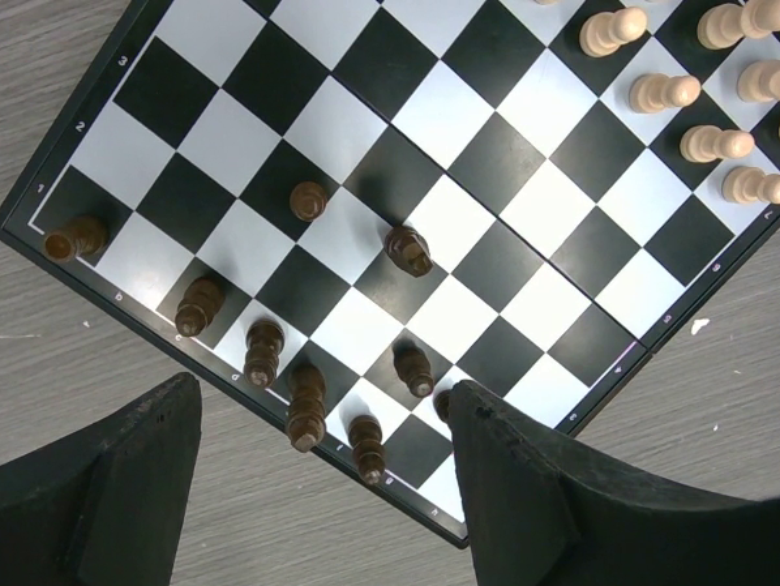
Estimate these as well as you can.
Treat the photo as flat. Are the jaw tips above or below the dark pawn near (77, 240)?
Below
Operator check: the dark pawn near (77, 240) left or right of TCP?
Left
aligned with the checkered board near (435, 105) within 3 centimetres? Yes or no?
No
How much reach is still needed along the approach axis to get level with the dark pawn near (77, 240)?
7.9 centimetres
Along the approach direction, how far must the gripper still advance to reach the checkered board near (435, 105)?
13.5 centimetres
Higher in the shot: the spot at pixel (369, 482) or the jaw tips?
The jaw tips
